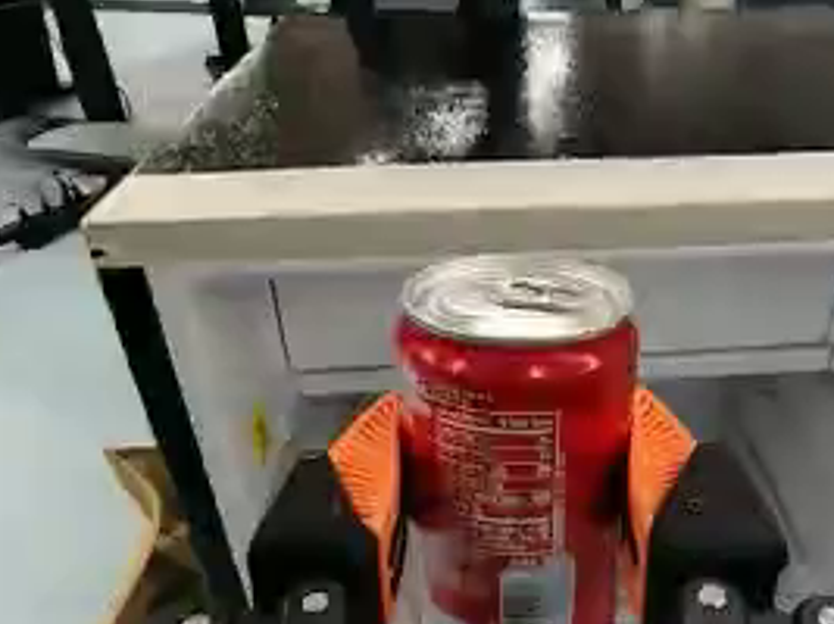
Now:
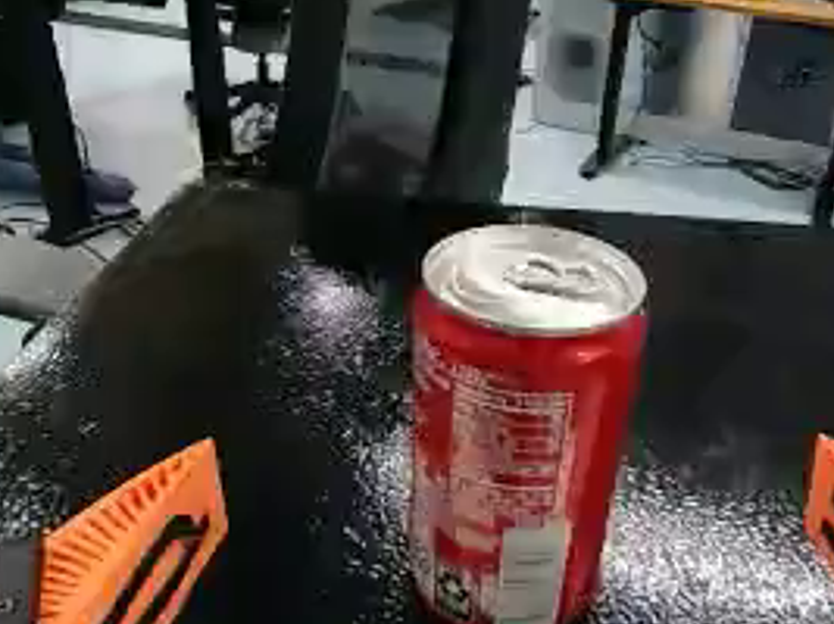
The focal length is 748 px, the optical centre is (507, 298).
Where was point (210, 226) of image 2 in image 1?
[296, 39]
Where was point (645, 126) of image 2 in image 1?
hidden
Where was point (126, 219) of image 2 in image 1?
hidden
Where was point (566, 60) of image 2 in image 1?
out of view
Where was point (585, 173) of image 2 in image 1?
hidden
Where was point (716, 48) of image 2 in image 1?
out of view
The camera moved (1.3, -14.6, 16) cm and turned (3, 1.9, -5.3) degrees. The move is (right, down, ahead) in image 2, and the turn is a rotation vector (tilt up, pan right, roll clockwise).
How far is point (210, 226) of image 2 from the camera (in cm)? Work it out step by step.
Match in image 1: (296, 39)
Lens distortion: small
With the camera's turn undone = (296, 39) rotated by (-3, -1.9, 5.3) degrees = (296, 61)
Shift in y = 61 − 226 = -165 px
Pixels from centre = 61 − 298 = -237 px
Depth = (focal length × move down − pixels from centre × move ahead) / shift = (748 × (-14.6) − (-237) × 16) / (-165) = (-10920.8 − (-3792)) / (-165) = -7128.8 / (-165) = 43.2 cm
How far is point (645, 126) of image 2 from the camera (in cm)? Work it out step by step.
Match in image 1: hidden, so can't triangulate
Depth ≈ 336.6 cm
